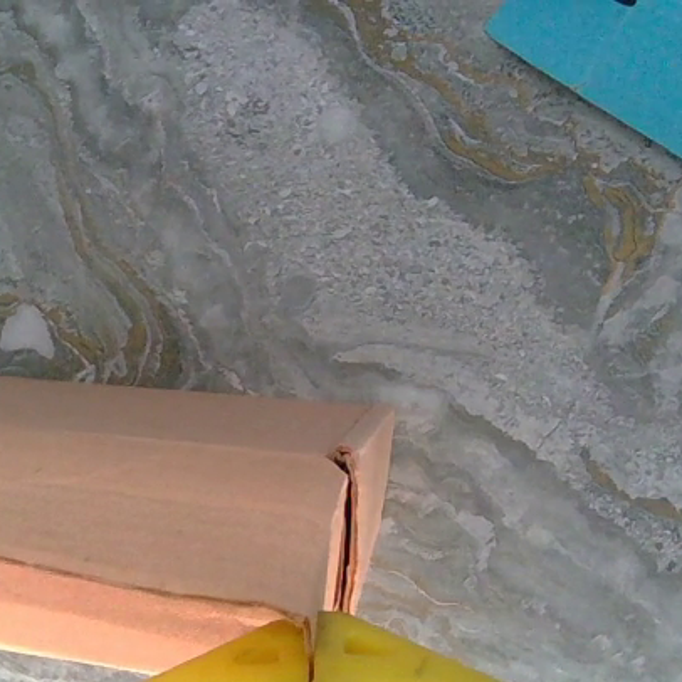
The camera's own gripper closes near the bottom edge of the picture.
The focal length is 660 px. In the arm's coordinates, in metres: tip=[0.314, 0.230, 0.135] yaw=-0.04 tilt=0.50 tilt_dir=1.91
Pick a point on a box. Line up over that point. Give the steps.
Box: pixel (123, 528)
Where the gripper would land: (381, 522)
Error right in the picture: about -0.030 m
Error up in the picture: about 0.017 m
Picture right, in the arm's axes = (cos(yaw), sin(yaw)) = (cos(-0.04), sin(-0.04)) = (0.999, -0.040)
Picture up, in the arm's axes = (-sin(yaw), cos(yaw)) = (0.040, 0.999)
Move = error right * picture right + error up * picture up = -0.030 * (0.999, -0.040) + 0.017 * (0.040, 0.999) = (-0.029, 0.018) m
Goal = tip + move = (0.314, 0.230) + (-0.029, 0.018) = (0.285, 0.248) m
Distance to move = sqrt((-0.029)^2 + 0.018^2) = 0.034 m
Lined up already (within 0.02 m)? 0.034 >= 0.02, so no
